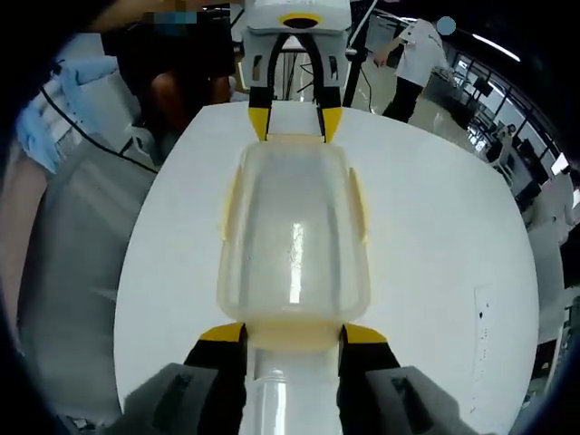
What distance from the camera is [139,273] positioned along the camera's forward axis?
0.641 feet

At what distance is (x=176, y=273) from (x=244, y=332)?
0.519ft

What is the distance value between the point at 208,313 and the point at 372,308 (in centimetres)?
18.5

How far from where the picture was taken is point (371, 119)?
37.6cm

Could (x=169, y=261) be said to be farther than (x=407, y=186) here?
No

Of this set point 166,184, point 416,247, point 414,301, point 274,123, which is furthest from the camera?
point 274,123

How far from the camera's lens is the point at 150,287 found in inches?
7.46

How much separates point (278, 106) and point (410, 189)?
1.104 ft

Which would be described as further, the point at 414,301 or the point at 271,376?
the point at 414,301

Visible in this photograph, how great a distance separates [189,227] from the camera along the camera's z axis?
22.8cm

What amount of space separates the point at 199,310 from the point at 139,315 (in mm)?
97

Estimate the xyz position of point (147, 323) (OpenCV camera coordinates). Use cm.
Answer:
(-18.0, 11.3, 16.9)

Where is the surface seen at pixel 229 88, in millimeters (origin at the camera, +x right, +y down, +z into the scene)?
(-299, -708, 691)

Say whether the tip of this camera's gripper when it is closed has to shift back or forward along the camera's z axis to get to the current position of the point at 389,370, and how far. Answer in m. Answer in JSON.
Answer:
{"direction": "back", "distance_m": 0.073}

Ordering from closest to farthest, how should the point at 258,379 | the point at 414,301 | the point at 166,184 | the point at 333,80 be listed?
the point at 333,80 → the point at 258,379 → the point at 414,301 → the point at 166,184

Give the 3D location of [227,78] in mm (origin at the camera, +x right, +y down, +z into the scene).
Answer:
(-294, -722, 628)

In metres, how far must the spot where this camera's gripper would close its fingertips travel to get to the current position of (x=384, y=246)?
0.157

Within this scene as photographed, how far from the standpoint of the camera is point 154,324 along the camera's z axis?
170 mm

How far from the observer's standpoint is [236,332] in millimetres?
91

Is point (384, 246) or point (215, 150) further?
point (215, 150)

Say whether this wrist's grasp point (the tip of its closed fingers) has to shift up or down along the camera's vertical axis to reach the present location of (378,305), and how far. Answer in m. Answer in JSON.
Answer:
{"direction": "down", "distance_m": 0.029}

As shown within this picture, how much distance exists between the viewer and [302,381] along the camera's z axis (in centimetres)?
15.8

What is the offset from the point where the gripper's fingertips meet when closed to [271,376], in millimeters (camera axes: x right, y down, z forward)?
(-32, 95, 32)

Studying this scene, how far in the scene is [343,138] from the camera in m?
0.324

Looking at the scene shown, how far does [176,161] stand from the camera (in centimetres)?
28.3

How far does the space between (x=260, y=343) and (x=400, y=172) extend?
34.2 centimetres

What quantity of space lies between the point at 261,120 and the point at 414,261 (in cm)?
25.9
